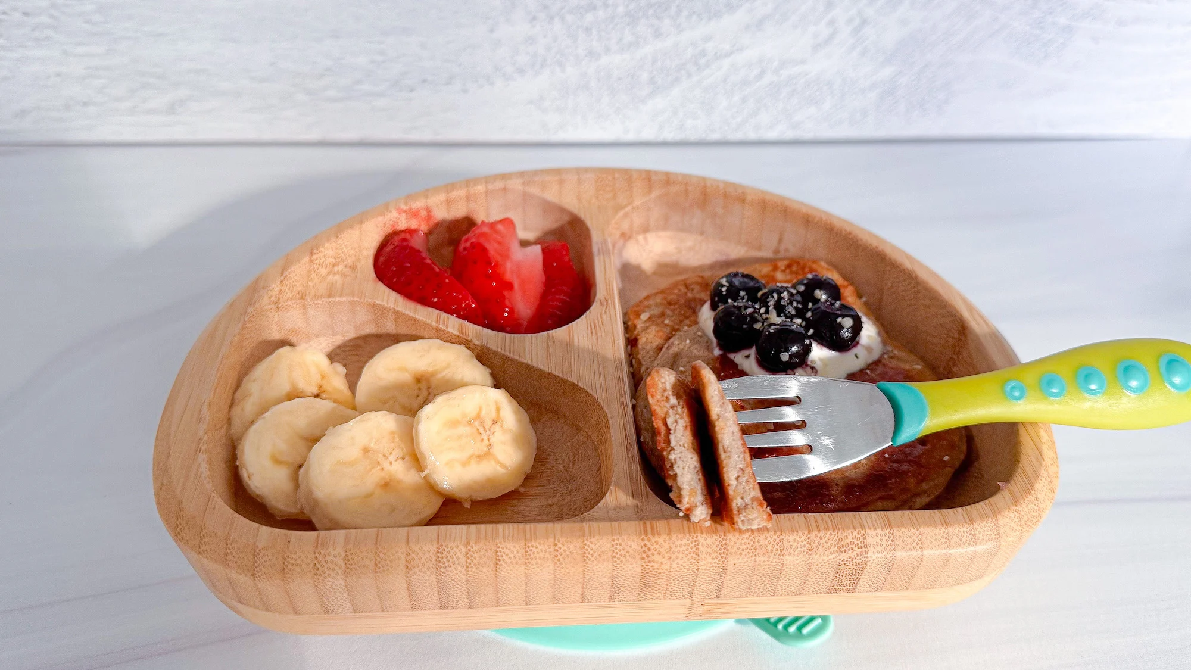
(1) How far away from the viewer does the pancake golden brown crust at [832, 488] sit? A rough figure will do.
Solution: 0.26 metres, roughly.
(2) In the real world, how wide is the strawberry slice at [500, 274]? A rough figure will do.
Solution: The strawberry slice at [500, 274]: about 0.02 metres.
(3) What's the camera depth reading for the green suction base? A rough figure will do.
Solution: 0.26 metres.
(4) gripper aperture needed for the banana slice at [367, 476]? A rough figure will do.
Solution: Looks like 0.03 metres.
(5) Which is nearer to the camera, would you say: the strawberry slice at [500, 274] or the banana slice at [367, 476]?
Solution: Looks like the banana slice.
